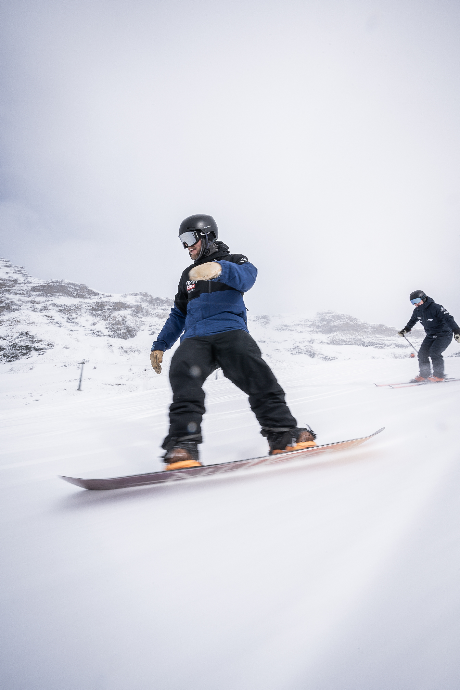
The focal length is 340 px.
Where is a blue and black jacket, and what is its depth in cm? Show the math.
Position in the image: (210, 301)
Opposite edges: (161, 349), (248, 262)
Apparent size = √((248 - 161)² + (349 - 262)²) = 123 px
Real size ≈ 76.5 cm
Depth = focal length · real size / apparent size = 340 · 76.5 / 123 = 211.5 cm
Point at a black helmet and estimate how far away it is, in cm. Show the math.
Position in the image: (198, 232)
Opposite edges: (181, 240), (215, 223)
Apparent size = √((215 - 181)² + (240 - 223)²) = 38 px
Real size ≈ 25.8 cm
Depth = focal length · real size / apparent size = 340 · 25.8 / 38 = 230.8 cm
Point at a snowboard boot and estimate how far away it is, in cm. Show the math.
Position in the image: (289, 439)
Opposite edges: (268, 441), (316, 437)
Apparent size = √((316 - 268)² + (441 - 437)²) = 48 px
Real size ≈ 25.1 cm
Depth = focal length · real size / apparent size = 340 · 25.1 / 48 = 177.8 cm
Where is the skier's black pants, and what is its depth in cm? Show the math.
Position in the image: (234, 369)
Opposite edges: (170, 380), (280, 386)
Apparent size = √((280 - 170)² + (386 - 380)²) = 110 px
Real size ≈ 61.8 cm
Depth = focal length · real size / apparent size = 340 · 61.8 / 110 = 191.0 cm
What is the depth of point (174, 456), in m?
1.612
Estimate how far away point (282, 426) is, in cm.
181.9
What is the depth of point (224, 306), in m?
2.124
